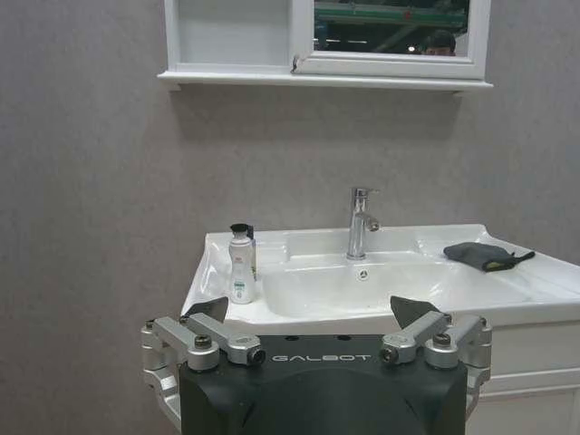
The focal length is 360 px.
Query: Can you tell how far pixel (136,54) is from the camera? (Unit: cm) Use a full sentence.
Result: Along the camera's viewing axis, pixel (136,54) is 84.5 centimeters out.
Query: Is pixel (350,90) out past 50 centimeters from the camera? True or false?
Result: true
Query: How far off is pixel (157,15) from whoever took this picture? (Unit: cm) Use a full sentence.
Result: From the lens, pixel (157,15) is about 83.8 centimeters away.
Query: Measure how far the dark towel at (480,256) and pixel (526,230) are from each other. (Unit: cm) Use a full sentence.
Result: In the real scene, the dark towel at (480,256) and pixel (526,230) are separated by 37.8 centimeters, point to point.
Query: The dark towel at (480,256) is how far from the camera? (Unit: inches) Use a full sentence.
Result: Relative to the camera, the dark towel at (480,256) sits at a depth of 33.6 inches.
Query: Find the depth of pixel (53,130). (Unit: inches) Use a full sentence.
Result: Looking through the camera, pixel (53,130) is about 33.1 inches away.
